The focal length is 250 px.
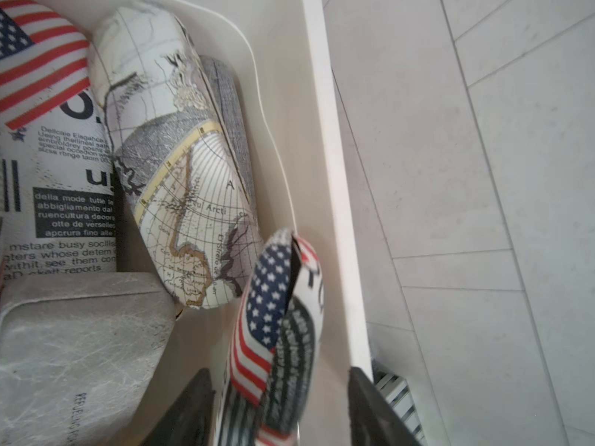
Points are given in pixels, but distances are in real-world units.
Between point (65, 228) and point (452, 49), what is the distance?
0.31m

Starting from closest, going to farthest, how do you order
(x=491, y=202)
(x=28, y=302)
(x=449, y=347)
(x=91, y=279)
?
(x=28, y=302), (x=91, y=279), (x=491, y=202), (x=449, y=347)

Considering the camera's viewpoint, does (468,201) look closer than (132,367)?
No

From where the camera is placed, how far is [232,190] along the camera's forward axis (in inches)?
5.10

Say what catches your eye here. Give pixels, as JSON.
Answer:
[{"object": "blurred flag-print case", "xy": [278, 309]}]

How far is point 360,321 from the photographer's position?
125mm

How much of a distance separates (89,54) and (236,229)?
0.13 meters

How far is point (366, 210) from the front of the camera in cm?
34.8

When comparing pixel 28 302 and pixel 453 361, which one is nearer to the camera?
pixel 28 302

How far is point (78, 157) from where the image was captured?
0.428 ft

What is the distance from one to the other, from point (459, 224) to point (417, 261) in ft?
0.21

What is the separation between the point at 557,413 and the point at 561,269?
13.8cm

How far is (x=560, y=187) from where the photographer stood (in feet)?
0.68

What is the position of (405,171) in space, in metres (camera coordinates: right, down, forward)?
(0.119, -0.052, 0.295)

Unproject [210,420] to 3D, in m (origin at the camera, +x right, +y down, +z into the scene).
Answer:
(-0.031, 0.065, 0.082)

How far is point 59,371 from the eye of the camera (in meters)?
0.10

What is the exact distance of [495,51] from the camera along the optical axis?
0.704 ft

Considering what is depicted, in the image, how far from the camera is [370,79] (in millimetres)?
295
